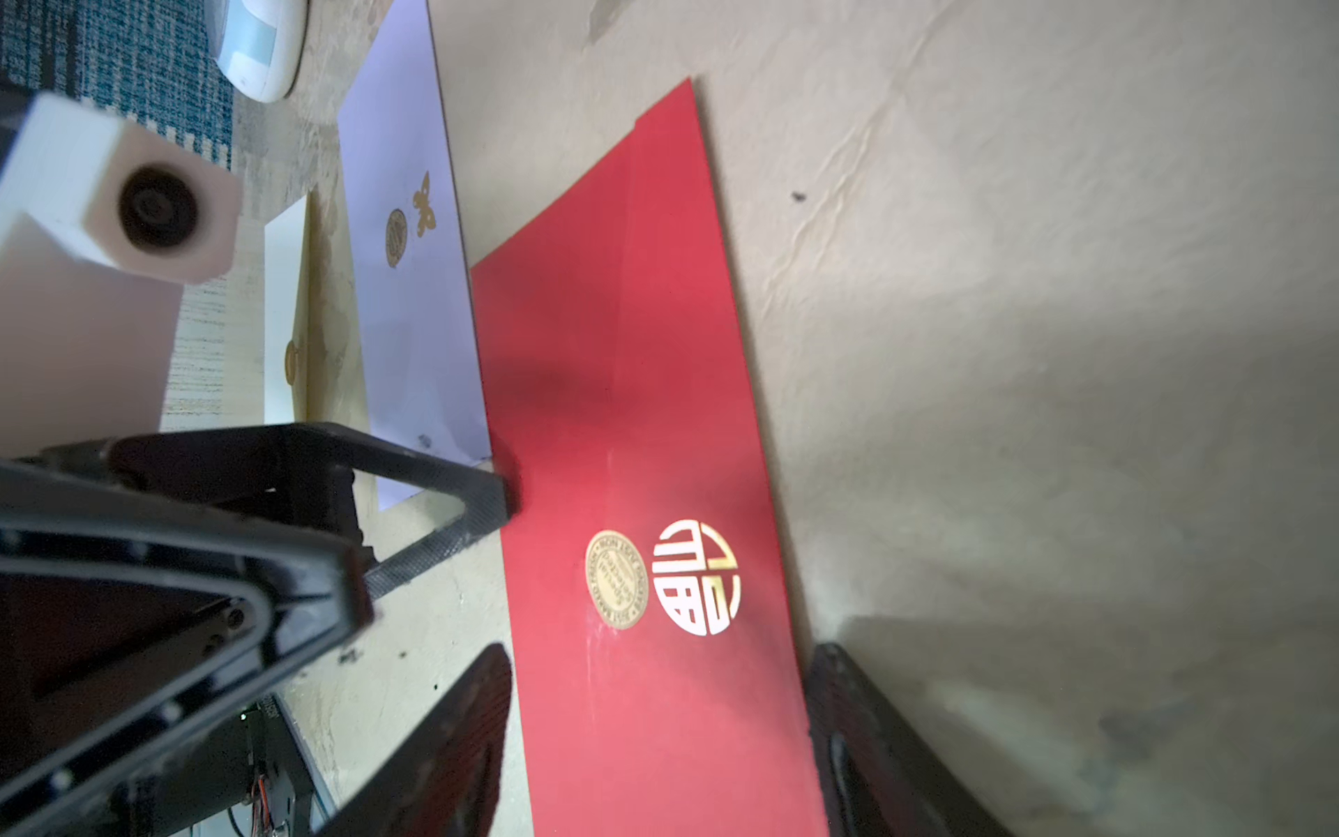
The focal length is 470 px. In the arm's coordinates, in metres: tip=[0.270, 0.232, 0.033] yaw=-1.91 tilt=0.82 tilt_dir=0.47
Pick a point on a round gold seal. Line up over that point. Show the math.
Round gold seal: pixel (616, 578)
Where the gripper would land: (720, 647)
Offset right in the image ≈ -0.034 m
Offset up in the image ≈ 0.009 m
Image right, in the arm's axes = (cos(yaw), sin(yaw)) = (cos(-1.91), sin(-1.91)) = (-0.333, -0.943)
Image up, in the arm's axes = (-sin(yaw), cos(yaw)) = (0.943, -0.333)
Move = offset right * image right + offset up * image up = -0.034 * (-0.333, -0.943) + 0.009 * (0.943, -0.333) = (0.020, 0.029) m
New position = tip + move = (0.270, 0.232) + (0.020, 0.029) = (0.290, 0.261) m
Length of the move = sqrt(0.020^2 + 0.029^2) = 0.035 m
Lined up before the move (within 0.02 m)? 0.035 >= 0.02, so no
